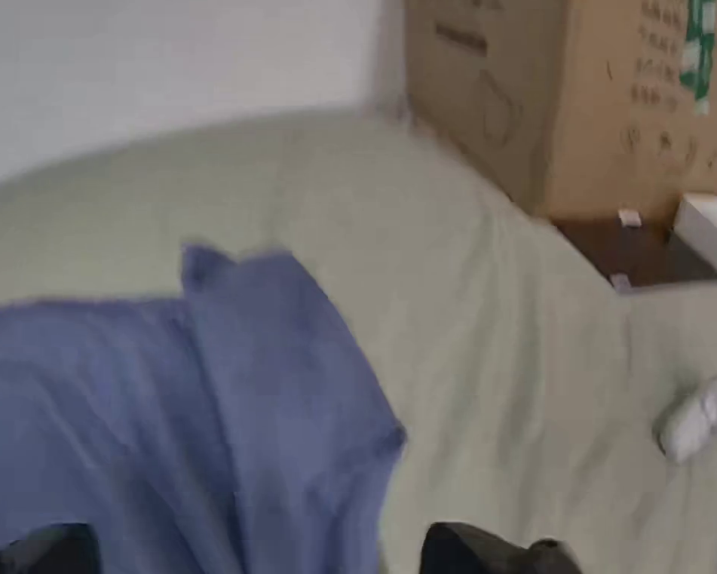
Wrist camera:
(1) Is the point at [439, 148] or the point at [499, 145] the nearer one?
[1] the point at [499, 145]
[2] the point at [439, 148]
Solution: 1
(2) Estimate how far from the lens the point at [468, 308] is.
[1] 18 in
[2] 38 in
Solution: 1
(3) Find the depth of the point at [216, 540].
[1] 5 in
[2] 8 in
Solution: 2
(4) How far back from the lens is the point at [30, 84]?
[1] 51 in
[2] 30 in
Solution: 2
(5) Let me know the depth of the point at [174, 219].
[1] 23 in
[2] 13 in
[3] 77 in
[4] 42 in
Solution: 1
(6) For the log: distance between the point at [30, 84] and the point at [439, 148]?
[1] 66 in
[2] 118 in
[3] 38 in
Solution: 3
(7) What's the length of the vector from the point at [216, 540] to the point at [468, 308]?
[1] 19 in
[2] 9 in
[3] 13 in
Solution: 3
